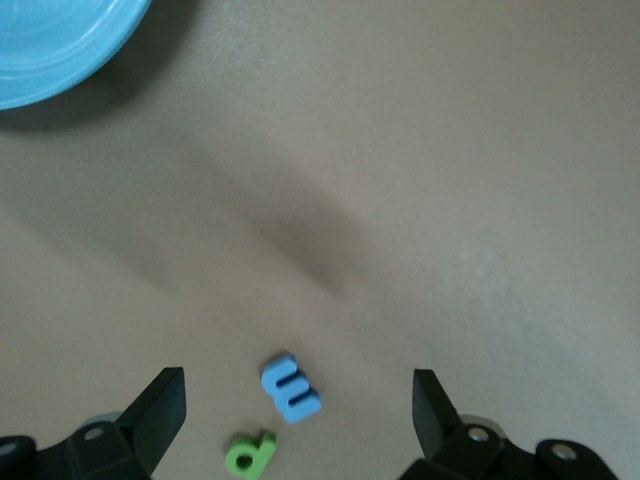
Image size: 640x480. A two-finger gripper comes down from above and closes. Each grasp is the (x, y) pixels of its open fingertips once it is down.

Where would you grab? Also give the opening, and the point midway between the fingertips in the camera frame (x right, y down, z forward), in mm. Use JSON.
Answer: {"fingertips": [[258, 404], [324, 369]], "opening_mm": 46, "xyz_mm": [-19, 85, 228]}

